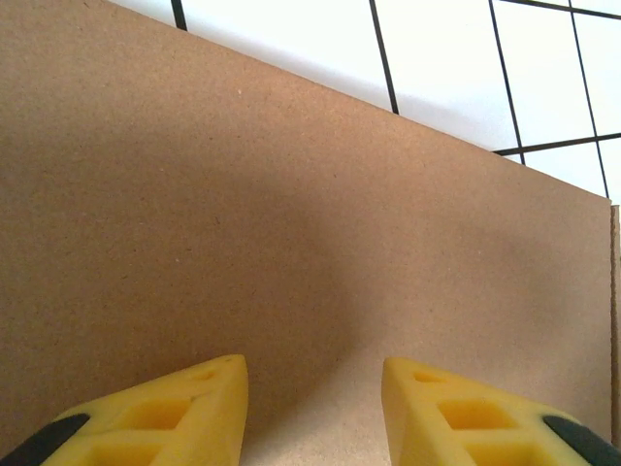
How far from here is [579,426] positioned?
62mm

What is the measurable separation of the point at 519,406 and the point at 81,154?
0.10 m

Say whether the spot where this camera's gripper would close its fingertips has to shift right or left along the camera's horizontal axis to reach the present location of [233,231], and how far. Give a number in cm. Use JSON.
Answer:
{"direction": "left", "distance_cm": 2.0}

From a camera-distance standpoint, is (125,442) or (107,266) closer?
(125,442)

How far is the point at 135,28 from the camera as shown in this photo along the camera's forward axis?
8.7 centimetres

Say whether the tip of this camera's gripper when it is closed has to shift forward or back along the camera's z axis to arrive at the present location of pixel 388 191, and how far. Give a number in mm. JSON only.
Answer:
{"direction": "forward", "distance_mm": 27}

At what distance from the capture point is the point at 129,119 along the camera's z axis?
85 millimetres

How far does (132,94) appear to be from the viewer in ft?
0.28

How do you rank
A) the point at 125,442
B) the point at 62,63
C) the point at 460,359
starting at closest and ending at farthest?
the point at 125,442 → the point at 62,63 → the point at 460,359

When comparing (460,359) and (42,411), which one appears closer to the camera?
(42,411)

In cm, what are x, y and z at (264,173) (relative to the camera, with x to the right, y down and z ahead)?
(-1.2, -1.6, 10.1)

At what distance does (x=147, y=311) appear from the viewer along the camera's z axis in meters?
0.09

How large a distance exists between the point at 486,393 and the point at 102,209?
0.283ft

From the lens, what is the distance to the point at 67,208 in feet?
0.26

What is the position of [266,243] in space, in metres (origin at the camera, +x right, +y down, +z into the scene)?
(-0.011, 0.002, 0.100)

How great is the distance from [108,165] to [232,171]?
2.8 cm

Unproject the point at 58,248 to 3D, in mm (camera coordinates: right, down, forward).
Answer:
(-51, 3, 78)

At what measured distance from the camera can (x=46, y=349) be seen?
2.97 inches

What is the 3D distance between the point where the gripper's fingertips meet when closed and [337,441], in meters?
0.03

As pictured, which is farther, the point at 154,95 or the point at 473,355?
the point at 473,355

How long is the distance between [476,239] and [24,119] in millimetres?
137

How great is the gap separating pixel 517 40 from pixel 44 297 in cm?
29.6

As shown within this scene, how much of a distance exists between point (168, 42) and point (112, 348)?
7.1 centimetres

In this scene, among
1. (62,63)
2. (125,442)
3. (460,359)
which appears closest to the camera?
(125,442)

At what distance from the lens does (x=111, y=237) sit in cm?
8.3

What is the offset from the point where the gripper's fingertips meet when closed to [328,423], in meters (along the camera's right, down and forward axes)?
(0.004, 0.019, 0.013)

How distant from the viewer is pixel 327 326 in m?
0.11
